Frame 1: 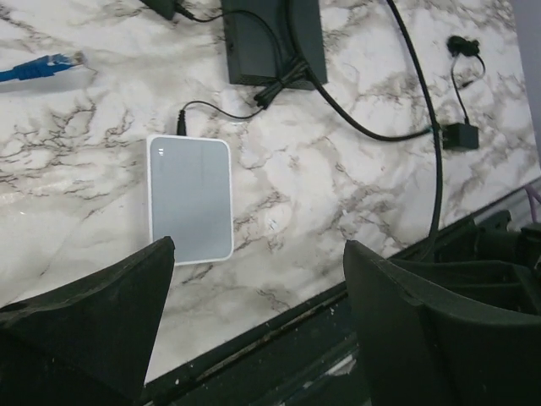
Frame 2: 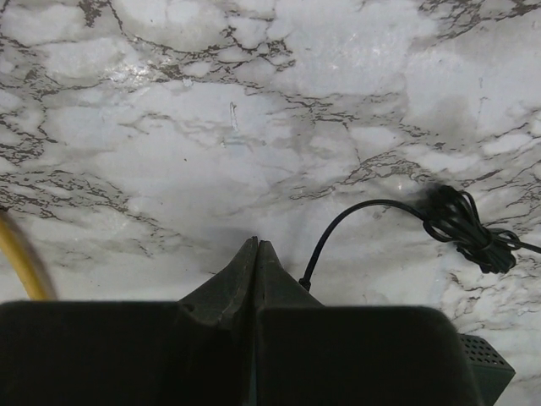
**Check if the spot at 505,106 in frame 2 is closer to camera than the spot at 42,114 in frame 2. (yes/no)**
no

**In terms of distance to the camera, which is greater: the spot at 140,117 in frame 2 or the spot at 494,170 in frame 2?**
When the spot at 140,117 in frame 2 and the spot at 494,170 in frame 2 are compared by camera distance, the farther is the spot at 494,170 in frame 2.

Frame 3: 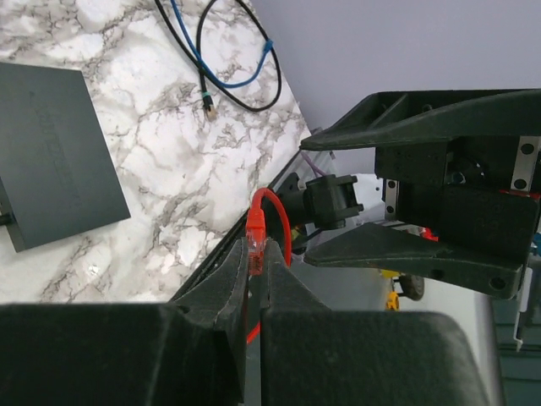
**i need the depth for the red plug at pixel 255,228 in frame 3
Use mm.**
The estimated depth of the red plug at pixel 255,228 in frame 3 from the camera is 155 mm.

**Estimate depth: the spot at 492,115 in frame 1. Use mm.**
In camera coordinates, the spot at 492,115 in frame 1 has a depth of 541 mm.

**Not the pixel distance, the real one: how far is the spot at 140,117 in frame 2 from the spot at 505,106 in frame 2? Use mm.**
The estimated distance from the spot at 505,106 in frame 2 to the spot at 140,117 in frame 2 is 159 mm.

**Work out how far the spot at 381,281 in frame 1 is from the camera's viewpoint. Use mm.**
The camera's distance to the spot at 381,281 in frame 1 comes out to 102 mm.

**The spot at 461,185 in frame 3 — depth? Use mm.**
The spot at 461,185 in frame 3 sits 206 mm from the camera.

